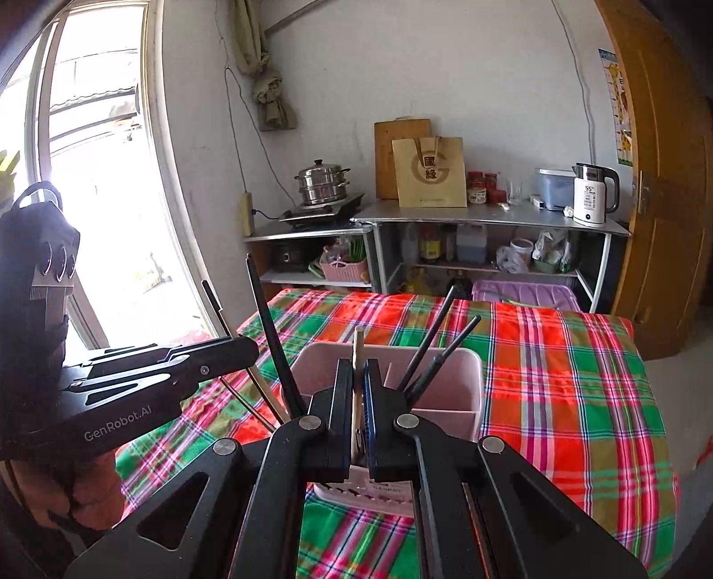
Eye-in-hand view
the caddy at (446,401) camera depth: 223 millimeters
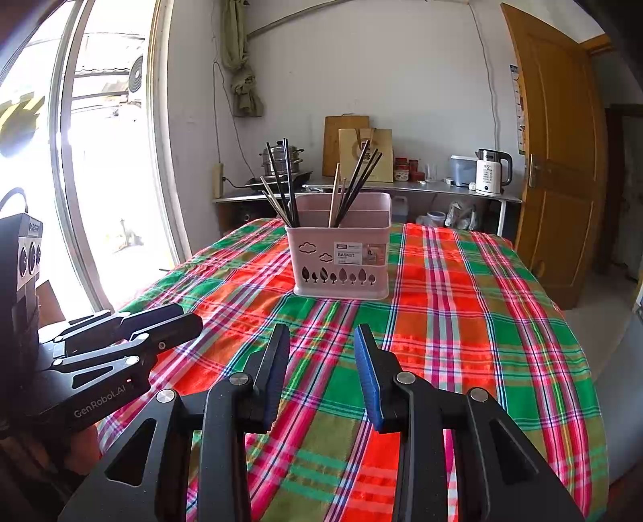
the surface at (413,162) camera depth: 1430 millimeters
